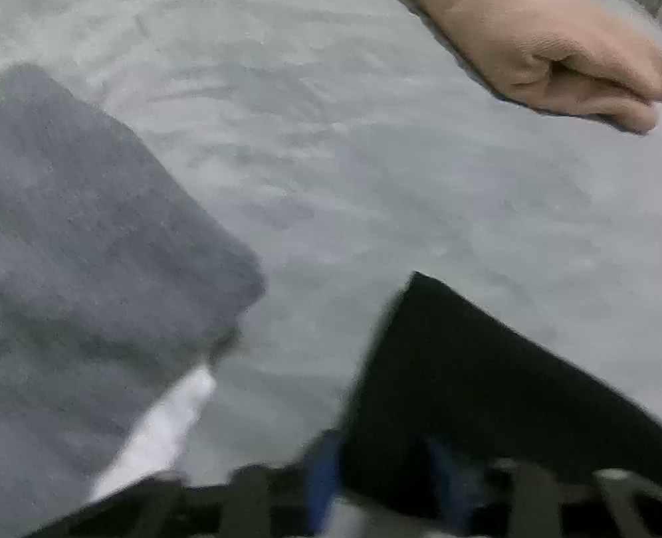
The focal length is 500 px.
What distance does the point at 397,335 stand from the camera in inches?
7.17

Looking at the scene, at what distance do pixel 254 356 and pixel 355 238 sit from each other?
7.6 centimetres

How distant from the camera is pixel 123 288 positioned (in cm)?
12.1

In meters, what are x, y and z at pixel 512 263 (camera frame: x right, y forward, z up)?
(0.090, 0.238, 0.004)

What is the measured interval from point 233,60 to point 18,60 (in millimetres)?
154

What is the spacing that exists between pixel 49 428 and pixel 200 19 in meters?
0.322

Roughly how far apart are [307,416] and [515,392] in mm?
73

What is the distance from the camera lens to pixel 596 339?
0.219 metres

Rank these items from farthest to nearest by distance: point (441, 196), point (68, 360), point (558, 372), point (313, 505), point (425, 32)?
point (425, 32)
point (441, 196)
point (558, 372)
point (68, 360)
point (313, 505)

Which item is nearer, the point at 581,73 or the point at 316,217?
the point at 316,217

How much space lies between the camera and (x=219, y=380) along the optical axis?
0.164 metres

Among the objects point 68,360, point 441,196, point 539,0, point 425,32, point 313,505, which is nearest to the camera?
point 313,505

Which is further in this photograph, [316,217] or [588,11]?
[588,11]

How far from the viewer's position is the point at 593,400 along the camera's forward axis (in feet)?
0.510

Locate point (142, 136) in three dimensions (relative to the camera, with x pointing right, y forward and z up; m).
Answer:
(-0.099, 0.240, 0.070)

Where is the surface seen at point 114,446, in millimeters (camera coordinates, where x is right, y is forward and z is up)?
(-63, 126, -49)

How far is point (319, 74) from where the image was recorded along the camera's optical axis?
31.1 cm

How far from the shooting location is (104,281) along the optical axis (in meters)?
0.119

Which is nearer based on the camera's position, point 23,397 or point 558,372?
point 23,397

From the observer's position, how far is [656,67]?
372 mm

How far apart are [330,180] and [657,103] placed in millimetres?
529

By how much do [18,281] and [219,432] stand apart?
8.0 cm

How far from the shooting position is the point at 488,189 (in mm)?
273
